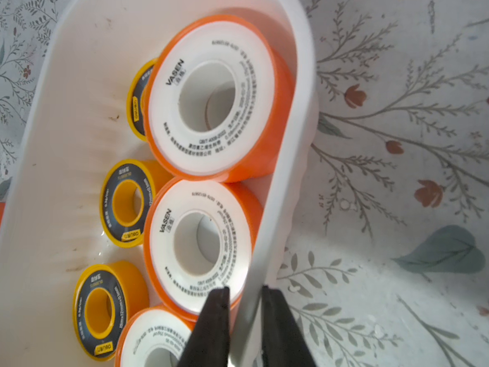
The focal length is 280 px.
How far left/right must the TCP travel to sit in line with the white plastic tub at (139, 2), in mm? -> 62 to the left
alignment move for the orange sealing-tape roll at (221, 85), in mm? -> 12 to the left, 52 up
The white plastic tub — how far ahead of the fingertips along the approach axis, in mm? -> 114
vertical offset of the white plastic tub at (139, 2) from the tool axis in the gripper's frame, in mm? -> 86 up
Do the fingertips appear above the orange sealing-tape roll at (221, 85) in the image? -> no
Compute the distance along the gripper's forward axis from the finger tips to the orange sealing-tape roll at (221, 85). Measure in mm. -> 73
